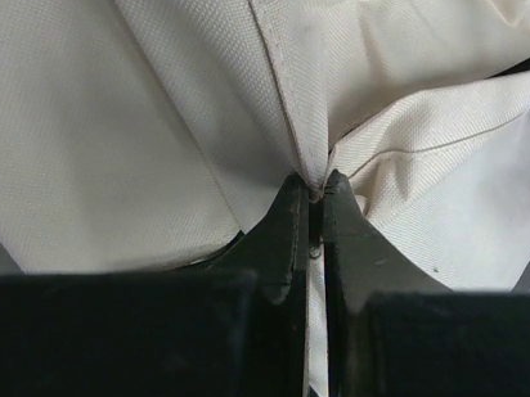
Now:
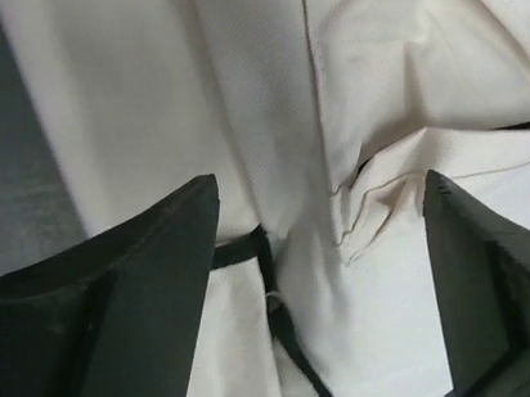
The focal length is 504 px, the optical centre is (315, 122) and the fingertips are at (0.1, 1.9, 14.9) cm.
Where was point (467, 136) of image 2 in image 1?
[452, 93]
